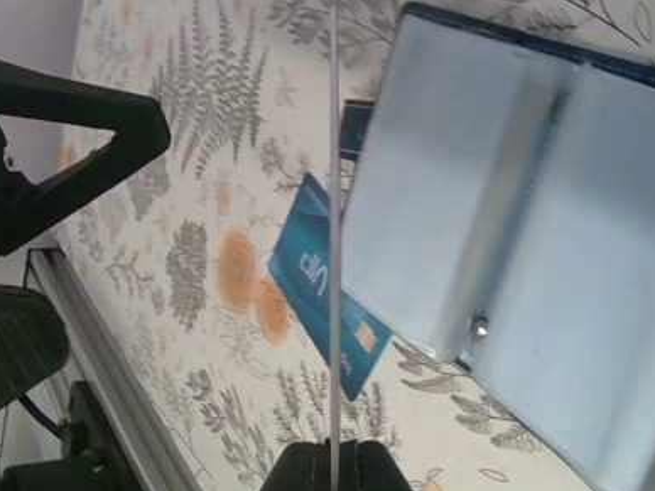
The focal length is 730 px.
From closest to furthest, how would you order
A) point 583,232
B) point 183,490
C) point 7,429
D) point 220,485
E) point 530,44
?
point 583,232 → point 530,44 → point 220,485 → point 183,490 → point 7,429

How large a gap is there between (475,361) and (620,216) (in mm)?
67

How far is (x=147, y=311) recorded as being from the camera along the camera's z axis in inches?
18.15

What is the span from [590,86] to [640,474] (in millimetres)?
97

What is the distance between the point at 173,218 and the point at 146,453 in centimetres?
15.0

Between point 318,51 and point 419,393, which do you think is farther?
point 318,51

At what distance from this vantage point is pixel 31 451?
622 mm

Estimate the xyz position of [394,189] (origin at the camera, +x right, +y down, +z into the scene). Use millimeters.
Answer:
(22, -18, 238)

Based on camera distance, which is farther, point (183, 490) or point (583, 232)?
point (183, 490)

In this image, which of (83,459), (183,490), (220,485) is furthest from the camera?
(83,459)

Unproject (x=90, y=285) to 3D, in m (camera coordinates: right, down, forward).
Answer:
(-0.182, 0.031, 0.558)

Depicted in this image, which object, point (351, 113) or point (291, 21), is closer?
point (351, 113)

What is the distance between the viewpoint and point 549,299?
7.66 inches

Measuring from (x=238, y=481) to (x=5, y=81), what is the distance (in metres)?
0.232

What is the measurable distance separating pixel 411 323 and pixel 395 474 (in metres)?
0.153

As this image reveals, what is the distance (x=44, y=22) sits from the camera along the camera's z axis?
0.627 m

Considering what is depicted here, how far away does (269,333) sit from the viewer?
337 millimetres

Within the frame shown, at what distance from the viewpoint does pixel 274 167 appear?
1.105 ft

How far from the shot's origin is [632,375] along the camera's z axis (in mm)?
170

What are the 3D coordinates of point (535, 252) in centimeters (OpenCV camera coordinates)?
(5.7, 0.2, 20.0)

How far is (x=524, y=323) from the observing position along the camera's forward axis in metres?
0.203

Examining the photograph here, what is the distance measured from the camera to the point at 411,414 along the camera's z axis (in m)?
0.255

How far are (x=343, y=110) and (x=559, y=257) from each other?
0.130m
